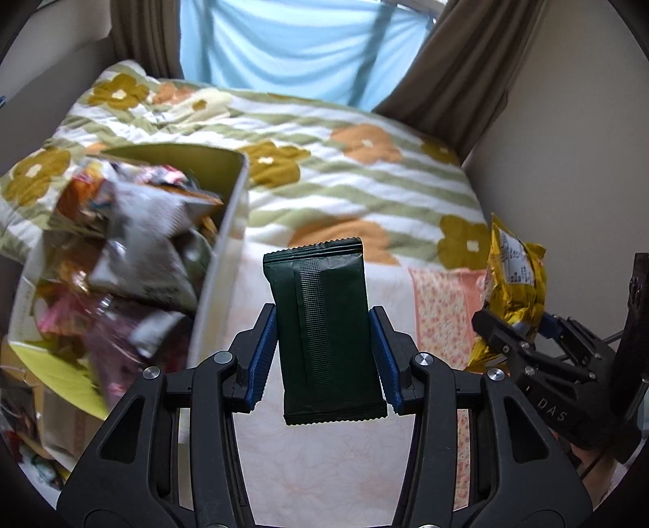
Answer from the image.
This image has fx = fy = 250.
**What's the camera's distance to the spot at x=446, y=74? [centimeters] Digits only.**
85.5

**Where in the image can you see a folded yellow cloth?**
Not in this picture

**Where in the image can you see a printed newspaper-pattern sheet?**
Can't see any printed newspaper-pattern sheet

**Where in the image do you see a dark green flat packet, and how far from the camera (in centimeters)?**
x=320, y=325, 11.3 centimetres

